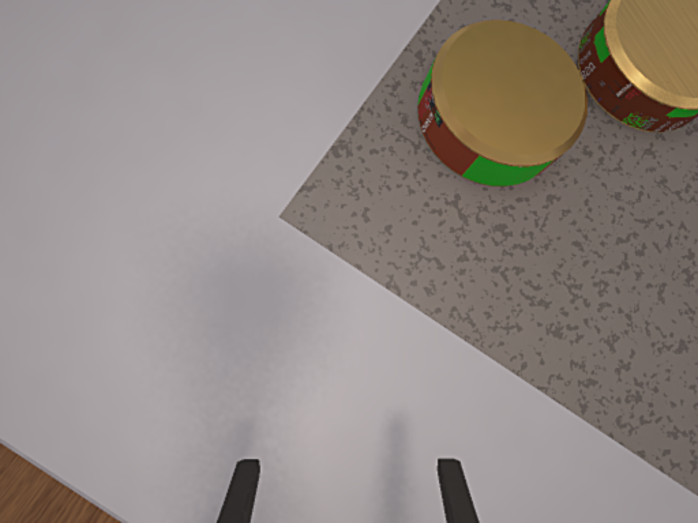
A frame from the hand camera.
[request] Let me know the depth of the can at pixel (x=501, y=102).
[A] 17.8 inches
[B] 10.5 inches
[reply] [B]
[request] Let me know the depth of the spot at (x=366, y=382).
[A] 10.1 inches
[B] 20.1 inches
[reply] [A]
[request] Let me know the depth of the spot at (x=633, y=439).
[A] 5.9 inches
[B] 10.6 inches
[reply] [B]
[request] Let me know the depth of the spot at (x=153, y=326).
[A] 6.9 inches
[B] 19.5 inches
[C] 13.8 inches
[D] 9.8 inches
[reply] [D]
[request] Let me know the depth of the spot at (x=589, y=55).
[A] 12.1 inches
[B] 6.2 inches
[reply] [A]
